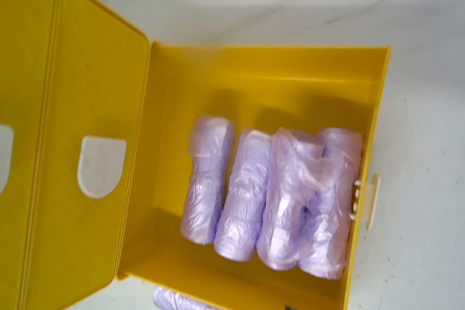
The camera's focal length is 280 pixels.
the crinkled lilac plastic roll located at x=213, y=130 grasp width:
3.0 centimetres
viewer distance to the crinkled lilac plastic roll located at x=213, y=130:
23.4 centimetres
